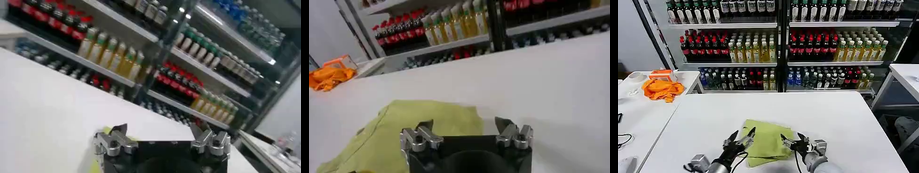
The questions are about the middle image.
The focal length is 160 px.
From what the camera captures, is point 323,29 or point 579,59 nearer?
point 579,59

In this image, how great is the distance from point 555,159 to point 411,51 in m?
1.132

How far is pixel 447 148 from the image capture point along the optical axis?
13.8 cm

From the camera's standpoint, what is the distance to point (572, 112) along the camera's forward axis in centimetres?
24.4

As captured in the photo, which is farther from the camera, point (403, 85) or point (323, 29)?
point (323, 29)

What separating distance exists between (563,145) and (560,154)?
1.3 centimetres

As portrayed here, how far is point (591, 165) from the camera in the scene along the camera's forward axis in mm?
177

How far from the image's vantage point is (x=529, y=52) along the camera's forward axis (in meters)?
0.458

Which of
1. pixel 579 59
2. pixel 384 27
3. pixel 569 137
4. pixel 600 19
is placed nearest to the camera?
pixel 569 137

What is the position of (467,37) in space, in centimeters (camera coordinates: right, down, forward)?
(3.9, -34.3, 103.4)

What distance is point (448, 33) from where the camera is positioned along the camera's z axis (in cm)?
104.7

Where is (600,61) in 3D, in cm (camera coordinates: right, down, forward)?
(29.7, -5.9, 32.9)

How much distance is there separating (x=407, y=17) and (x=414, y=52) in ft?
0.786

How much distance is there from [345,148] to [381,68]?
74.7 centimetres

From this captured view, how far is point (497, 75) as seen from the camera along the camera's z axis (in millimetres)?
402

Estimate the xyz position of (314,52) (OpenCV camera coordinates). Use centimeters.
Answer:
(-186.5, -47.1, 195.8)

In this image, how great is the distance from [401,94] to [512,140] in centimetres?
39.9

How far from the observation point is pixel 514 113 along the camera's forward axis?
0.909 ft

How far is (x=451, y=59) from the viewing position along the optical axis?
1.196m

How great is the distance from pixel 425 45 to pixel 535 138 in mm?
1064

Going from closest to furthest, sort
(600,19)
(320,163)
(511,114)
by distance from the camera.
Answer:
(511,114)
(320,163)
(600,19)

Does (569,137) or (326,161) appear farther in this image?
(326,161)

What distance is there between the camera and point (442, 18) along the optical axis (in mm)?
1047
